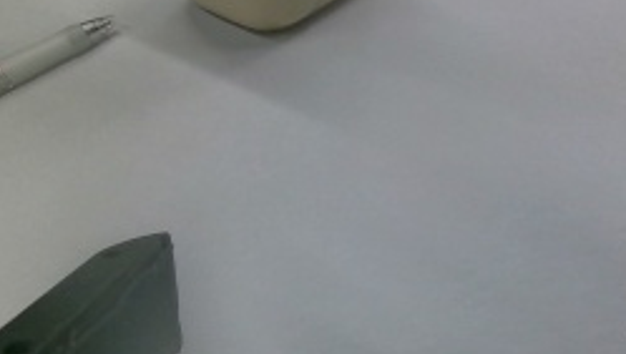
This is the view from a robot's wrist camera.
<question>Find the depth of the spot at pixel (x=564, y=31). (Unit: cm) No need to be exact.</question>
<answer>22</answer>
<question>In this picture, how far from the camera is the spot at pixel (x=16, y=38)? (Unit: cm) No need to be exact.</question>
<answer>28</answer>
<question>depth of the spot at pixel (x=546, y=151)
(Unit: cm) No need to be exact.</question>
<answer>18</answer>
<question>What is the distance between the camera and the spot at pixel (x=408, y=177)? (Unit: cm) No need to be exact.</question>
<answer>18</answer>
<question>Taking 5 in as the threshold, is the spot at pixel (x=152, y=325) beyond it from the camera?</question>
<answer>No</answer>
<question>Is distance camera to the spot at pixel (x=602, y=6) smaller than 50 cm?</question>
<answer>Yes</answer>
